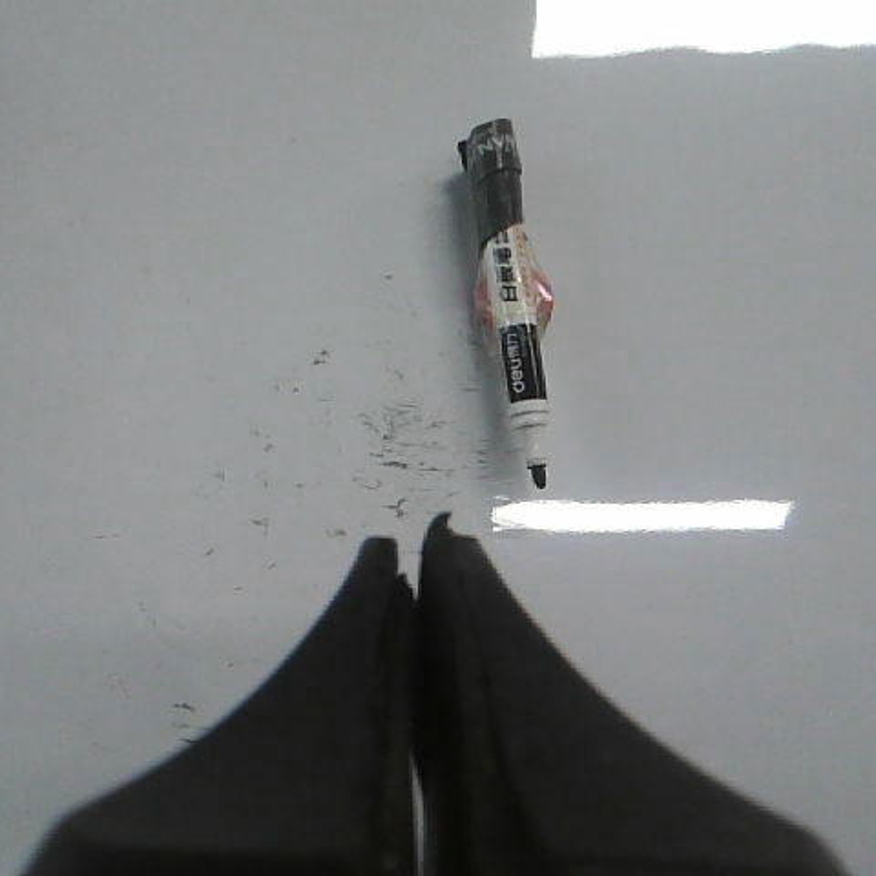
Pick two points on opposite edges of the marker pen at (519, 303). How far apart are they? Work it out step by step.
Physical size ≈ 2.9 cm
Edge pixels: (477, 312), (552, 297)
Size in the image = √((552 − 477)² + (312 − 297)²) = 76 px
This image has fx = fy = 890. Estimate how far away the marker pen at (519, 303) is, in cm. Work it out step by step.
Distance from the camera = focal length × physical size / size in the image = 890 × 2.9 / 76 = 34.0 cm
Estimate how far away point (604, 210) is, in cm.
35.5
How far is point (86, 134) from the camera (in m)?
0.36
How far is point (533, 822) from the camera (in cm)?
6.0
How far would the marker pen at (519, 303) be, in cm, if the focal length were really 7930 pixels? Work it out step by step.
Distance from the camera = focal length × physical size / size in the image = 7930 × 2.9 / 76 = 302.6 cm
